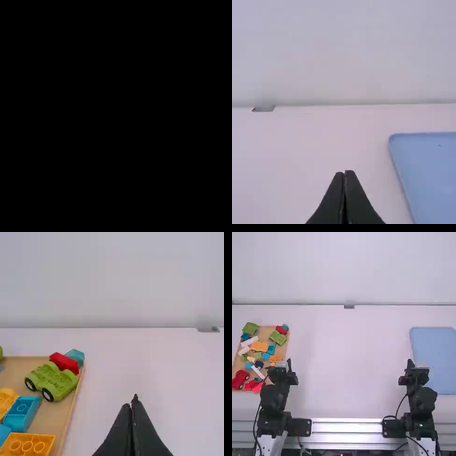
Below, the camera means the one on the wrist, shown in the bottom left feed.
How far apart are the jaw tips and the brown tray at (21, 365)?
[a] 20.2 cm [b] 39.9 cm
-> b
